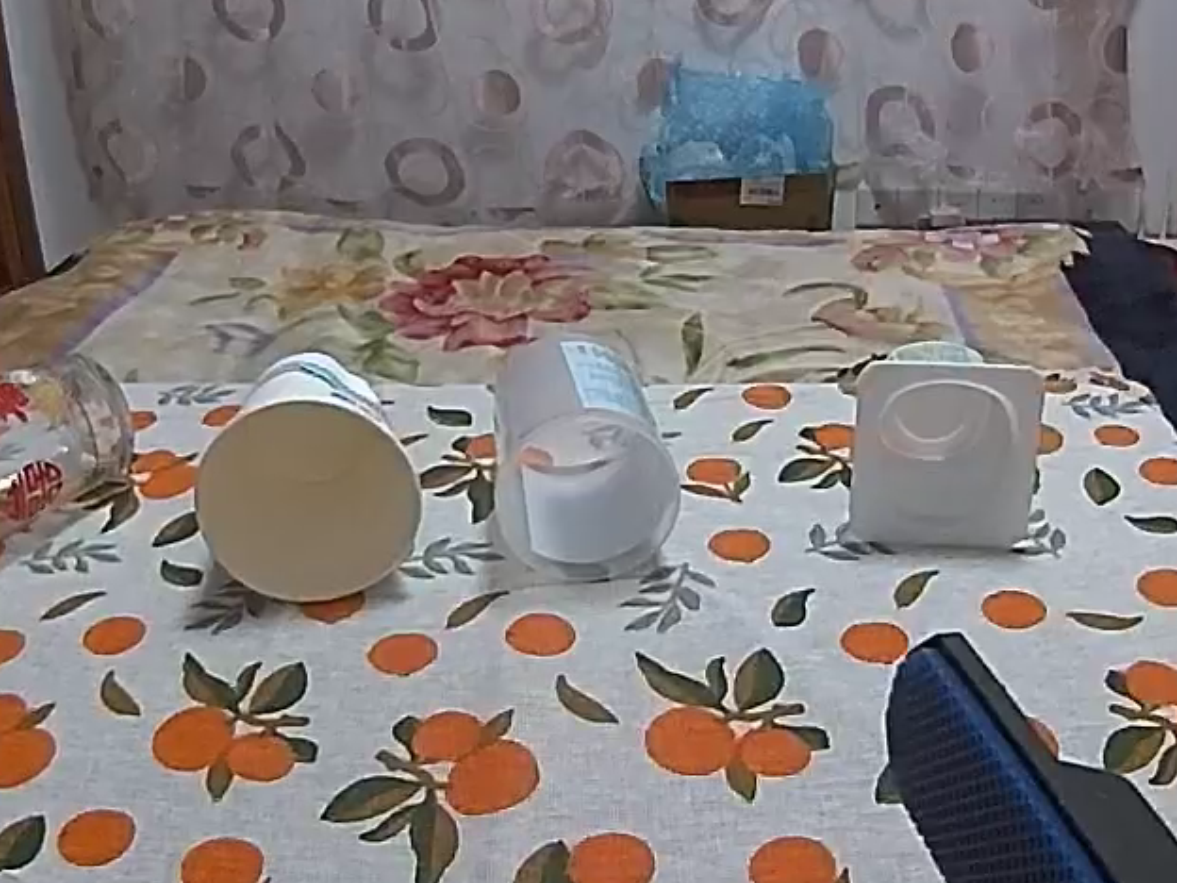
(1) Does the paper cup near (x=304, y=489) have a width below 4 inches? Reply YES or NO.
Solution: YES
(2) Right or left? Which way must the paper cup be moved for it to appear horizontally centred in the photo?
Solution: right
